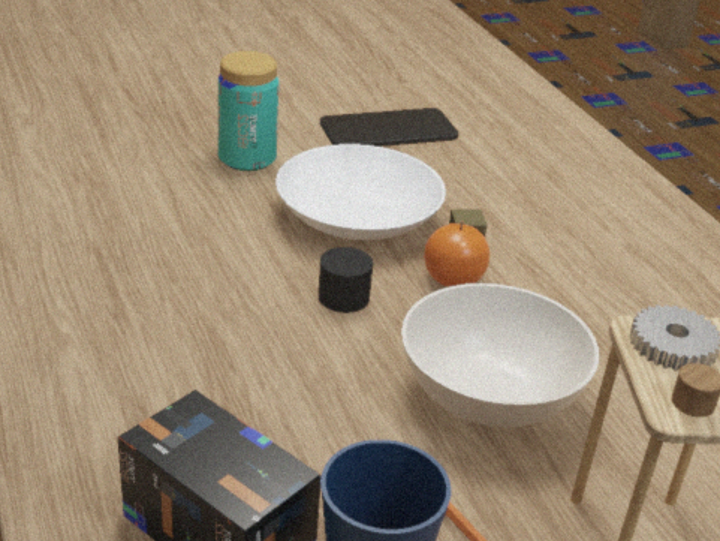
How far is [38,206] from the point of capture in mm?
1111

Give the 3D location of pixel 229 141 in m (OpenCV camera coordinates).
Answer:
(-0.140, -0.138, 1.181)

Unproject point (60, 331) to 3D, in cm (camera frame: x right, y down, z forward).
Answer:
(-25.9, 5.3, 94.3)

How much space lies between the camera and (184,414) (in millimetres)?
752

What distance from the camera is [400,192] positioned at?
3.831 feet

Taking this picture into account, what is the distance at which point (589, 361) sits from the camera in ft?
2.91

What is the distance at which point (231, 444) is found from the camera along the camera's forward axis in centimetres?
73.1

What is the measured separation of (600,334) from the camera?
1.00 metres

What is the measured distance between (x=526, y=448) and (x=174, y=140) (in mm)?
591

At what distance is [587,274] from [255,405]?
38.1cm

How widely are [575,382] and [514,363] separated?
2.73 inches

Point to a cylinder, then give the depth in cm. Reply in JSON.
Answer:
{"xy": [696, 390], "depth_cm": 64.5}

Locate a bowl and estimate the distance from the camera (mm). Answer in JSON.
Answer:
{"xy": [499, 352], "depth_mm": 950}

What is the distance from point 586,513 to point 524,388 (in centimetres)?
13.9

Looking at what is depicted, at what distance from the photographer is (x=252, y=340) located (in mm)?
953

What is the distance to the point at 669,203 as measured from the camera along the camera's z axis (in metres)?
1.21
